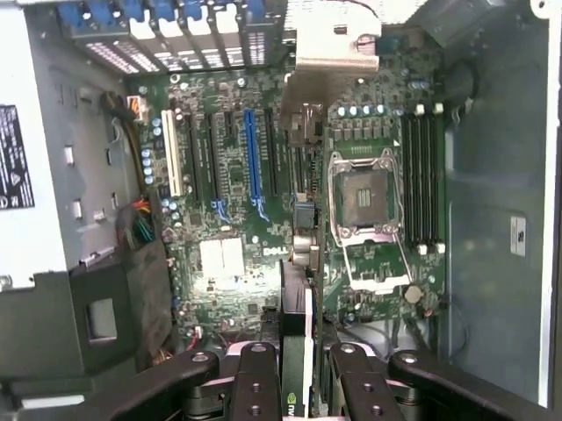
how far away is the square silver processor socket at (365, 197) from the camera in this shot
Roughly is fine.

37 centimeters

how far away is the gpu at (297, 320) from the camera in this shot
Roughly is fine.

12 centimeters

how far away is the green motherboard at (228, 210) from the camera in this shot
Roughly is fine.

37 centimeters

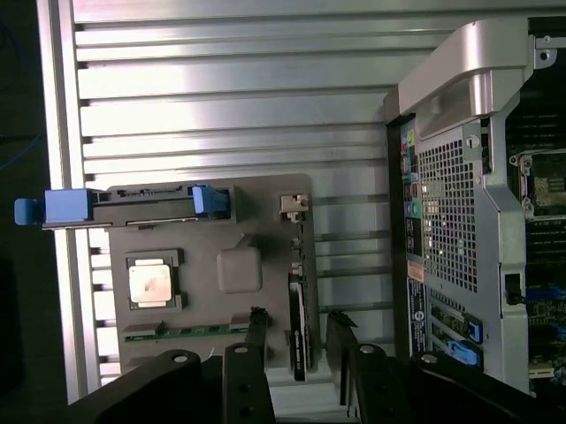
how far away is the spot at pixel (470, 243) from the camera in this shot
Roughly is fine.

25 centimeters

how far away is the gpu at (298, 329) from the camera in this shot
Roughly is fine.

30 centimeters

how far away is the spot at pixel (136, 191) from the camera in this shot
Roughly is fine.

22 centimeters

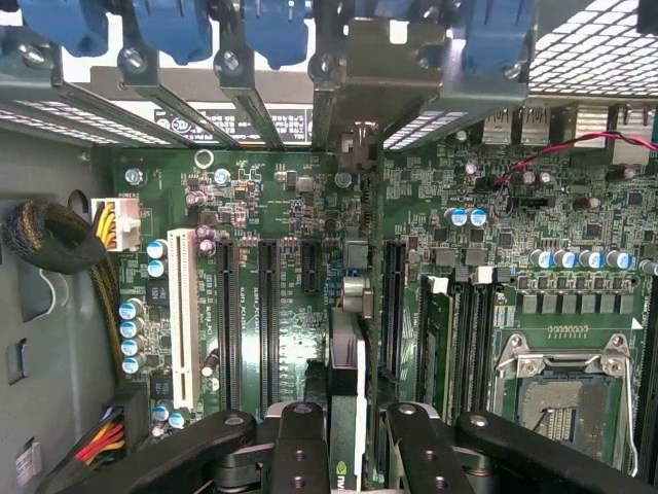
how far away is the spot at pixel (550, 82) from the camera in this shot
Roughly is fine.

15 centimeters

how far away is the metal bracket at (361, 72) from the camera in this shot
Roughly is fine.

9 centimeters

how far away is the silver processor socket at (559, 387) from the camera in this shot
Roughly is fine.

21 centimeters

